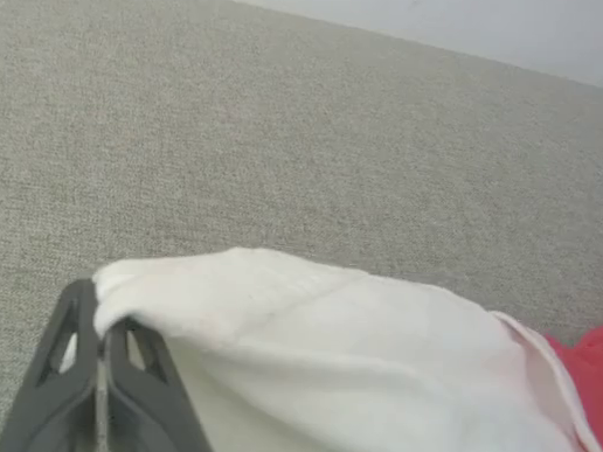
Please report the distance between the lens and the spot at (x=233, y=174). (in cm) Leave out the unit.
23.2
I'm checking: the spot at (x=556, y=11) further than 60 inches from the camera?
Nope
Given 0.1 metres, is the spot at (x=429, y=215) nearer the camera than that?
Nope
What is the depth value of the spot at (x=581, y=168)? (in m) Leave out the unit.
0.320
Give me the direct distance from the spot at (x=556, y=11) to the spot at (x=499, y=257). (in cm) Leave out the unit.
46.6
